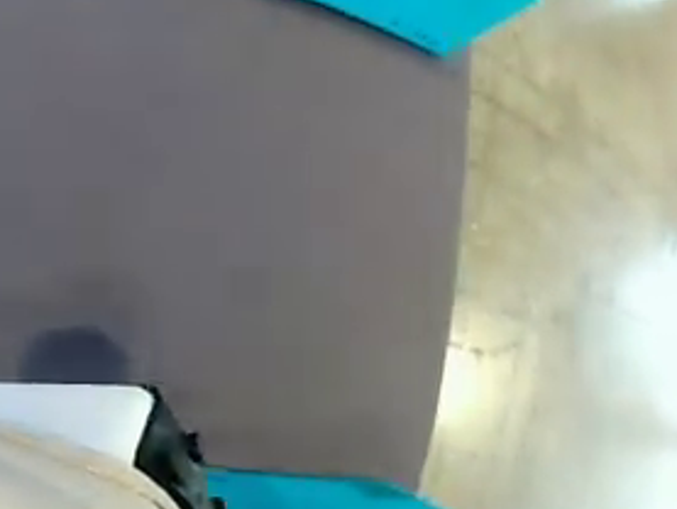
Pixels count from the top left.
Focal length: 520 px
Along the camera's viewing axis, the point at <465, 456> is 148.5 cm out.
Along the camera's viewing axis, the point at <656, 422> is 213.3 cm out.
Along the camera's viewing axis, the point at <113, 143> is 33.9 cm out.
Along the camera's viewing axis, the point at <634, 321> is 201.4 cm out.
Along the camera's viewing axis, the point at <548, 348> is 169.6 cm out.
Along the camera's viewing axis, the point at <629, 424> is 198.8 cm out.
